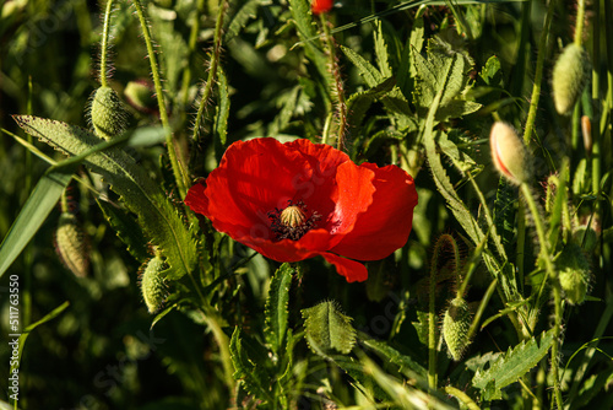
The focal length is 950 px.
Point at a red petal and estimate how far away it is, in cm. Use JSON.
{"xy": [383, 216], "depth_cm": 27.2}
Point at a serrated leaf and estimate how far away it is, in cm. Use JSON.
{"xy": [126, 188], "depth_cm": 27.0}
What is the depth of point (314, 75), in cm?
31.3
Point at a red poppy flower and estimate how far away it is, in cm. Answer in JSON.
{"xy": [308, 204], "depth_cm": 29.7}
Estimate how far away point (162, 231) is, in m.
0.274
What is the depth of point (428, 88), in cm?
27.9
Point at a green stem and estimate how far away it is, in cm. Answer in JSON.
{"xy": [336, 82], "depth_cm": 28.4}
